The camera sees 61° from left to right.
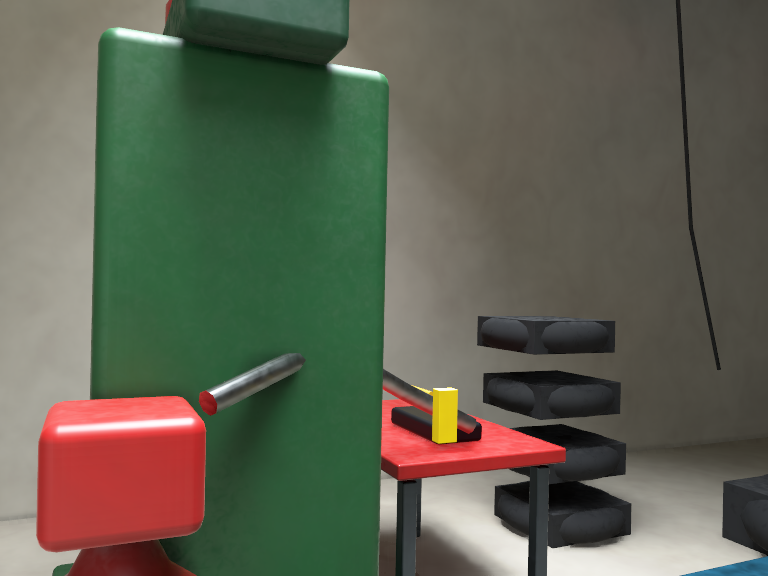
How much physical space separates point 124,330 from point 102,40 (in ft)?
2.515

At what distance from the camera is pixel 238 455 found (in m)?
1.849

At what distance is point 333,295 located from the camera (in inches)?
77.26

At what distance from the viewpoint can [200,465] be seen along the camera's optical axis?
4.916 feet

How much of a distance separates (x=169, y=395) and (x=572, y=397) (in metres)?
2.361

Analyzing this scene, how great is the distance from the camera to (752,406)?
6337 millimetres

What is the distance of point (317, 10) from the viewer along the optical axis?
177.8 cm

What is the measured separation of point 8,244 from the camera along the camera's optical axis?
12.285ft

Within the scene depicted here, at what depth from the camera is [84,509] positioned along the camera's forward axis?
1391 mm

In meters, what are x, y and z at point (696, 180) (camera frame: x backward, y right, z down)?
(-6.002, 2.880, -0.991)

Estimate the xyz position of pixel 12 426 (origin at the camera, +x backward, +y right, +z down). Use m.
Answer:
(-3.760, -2.145, 0.800)

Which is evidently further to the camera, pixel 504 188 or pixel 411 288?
pixel 504 188

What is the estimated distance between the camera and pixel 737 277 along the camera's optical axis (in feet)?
20.460

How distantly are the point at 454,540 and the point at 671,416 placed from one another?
319.7 cm

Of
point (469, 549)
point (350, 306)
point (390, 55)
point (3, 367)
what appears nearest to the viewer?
point (350, 306)

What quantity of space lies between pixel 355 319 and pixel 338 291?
10.2 centimetres

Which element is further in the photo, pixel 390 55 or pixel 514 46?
pixel 514 46

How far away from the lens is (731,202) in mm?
6194

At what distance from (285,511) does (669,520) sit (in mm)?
3018

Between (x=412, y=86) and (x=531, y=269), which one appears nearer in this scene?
(x=412, y=86)

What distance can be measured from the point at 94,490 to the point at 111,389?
367 millimetres

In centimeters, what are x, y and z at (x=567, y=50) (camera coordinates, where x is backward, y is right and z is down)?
(-538.1, 151.6, -196.2)

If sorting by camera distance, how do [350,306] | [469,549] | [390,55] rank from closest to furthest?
[350,306] → [469,549] → [390,55]
